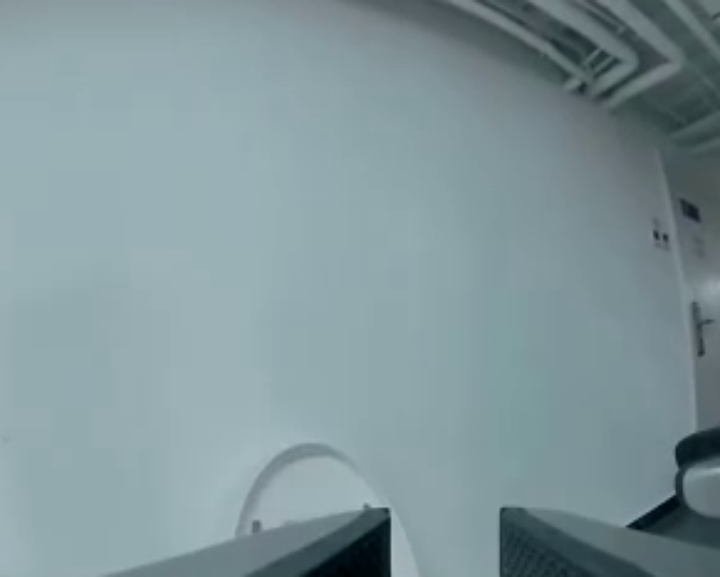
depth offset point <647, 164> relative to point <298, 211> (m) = 0.74
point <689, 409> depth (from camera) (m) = 1.46
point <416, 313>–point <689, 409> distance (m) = 1.72
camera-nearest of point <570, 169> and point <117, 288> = point <117, 288>
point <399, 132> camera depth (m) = 1.24
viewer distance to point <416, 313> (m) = 1.09
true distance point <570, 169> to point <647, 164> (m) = 0.84
